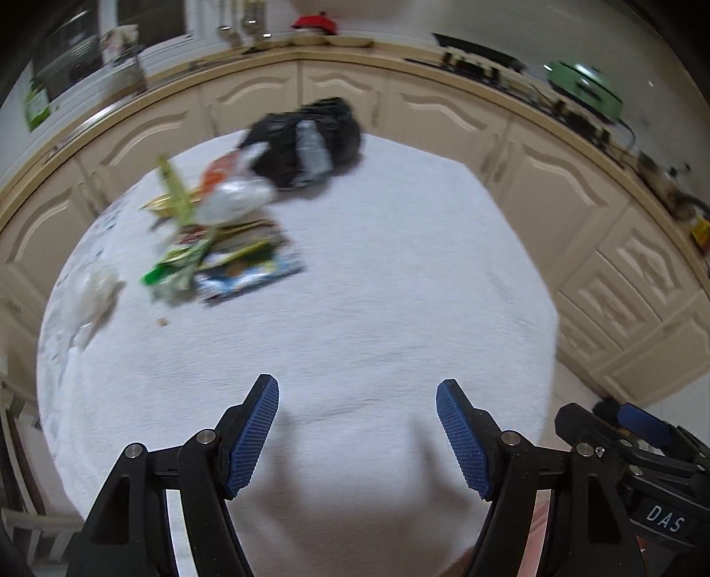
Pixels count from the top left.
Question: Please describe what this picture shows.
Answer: The picture shows a kitchen with cream-coloured cabinets and a table covered in a white cloth, on which several plastic bags and colourful wrappers lie, with black gripper devices bearing blue pads in the foreground.

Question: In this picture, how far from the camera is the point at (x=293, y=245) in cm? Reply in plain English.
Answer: Roughly 25 cm.

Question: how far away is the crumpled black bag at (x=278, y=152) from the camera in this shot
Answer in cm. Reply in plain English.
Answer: Roughly 24 cm.

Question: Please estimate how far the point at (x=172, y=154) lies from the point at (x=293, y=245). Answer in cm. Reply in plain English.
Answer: Just about 79 cm.

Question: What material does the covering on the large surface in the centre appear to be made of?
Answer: White fabric

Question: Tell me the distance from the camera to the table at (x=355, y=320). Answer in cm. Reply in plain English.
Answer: It's roughly 21 cm from the lens.

